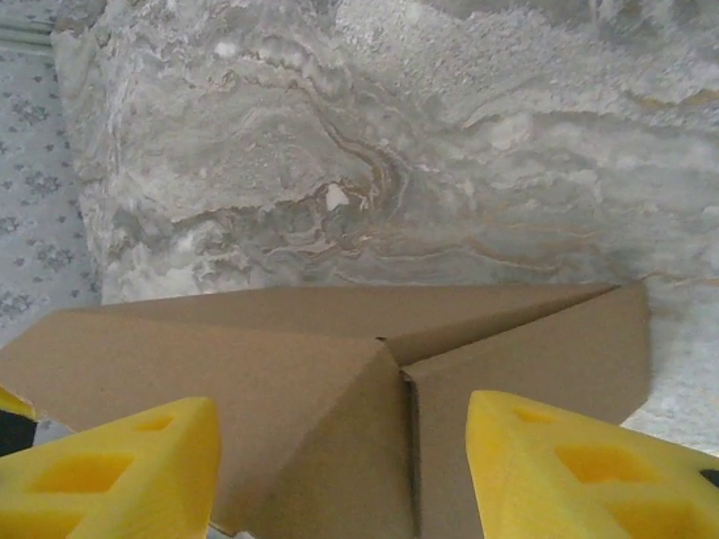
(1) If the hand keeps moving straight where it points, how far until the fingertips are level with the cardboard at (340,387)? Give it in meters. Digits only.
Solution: 0.014
